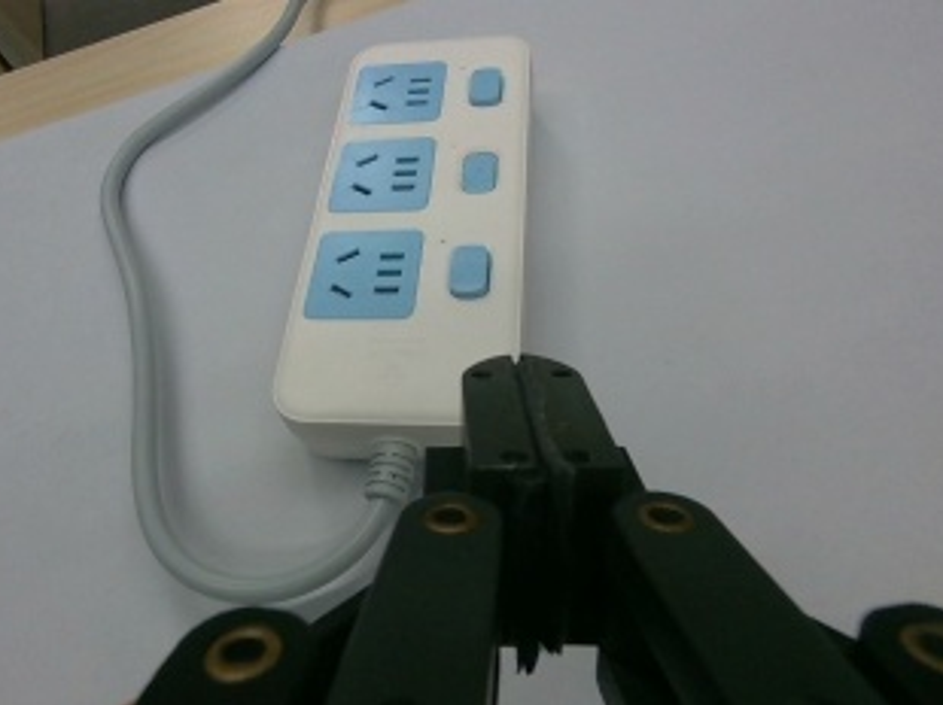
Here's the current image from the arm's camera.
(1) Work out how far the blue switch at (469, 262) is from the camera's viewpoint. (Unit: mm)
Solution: The blue switch at (469, 262) appears at a camera distance of 198 millimeters.
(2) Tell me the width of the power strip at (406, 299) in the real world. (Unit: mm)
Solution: Edge to edge, the power strip at (406, 299) spans 69 millimeters.
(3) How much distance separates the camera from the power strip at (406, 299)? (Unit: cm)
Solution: From the viewpoint of this photo, the power strip at (406, 299) is 19.6 centimeters away.
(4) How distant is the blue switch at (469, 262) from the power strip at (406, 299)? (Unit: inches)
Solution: The segment joining the power strip at (406, 299) and the blue switch at (469, 262) has a length of 0.9 inches.
